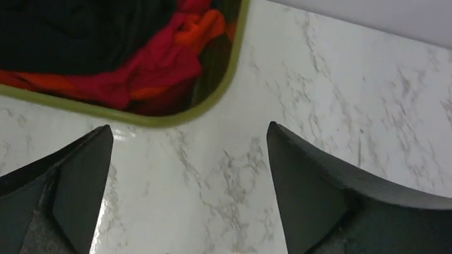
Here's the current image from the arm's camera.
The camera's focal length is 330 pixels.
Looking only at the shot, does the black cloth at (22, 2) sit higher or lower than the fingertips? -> higher
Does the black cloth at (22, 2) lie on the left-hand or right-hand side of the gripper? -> left
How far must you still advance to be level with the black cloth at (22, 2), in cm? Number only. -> 19.2
